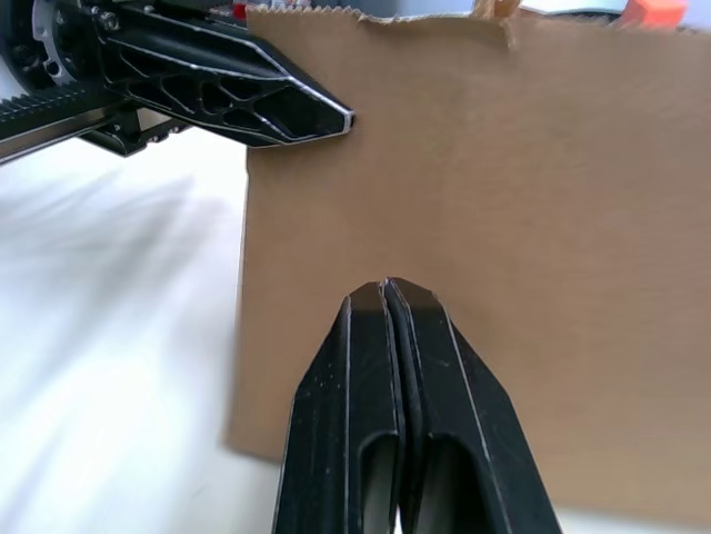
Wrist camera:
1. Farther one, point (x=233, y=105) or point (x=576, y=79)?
Point (x=233, y=105)
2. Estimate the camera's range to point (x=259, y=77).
118 millimetres
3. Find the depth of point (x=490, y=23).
93 millimetres
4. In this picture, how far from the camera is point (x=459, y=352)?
68 millimetres
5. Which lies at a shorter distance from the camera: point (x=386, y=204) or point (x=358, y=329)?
Point (x=358, y=329)
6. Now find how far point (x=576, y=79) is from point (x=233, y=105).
89 millimetres
